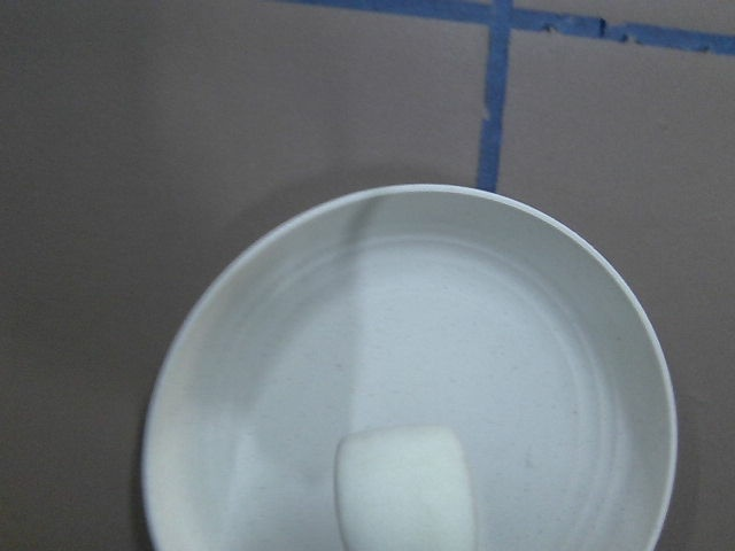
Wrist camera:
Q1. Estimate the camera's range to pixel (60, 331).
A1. about 228 millimetres

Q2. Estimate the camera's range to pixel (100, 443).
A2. about 227 millimetres

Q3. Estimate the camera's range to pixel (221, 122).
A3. about 229 millimetres

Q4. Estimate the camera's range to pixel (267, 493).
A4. about 233 millimetres

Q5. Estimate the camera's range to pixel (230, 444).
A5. about 231 millimetres

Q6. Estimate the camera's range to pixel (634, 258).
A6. about 247 millimetres

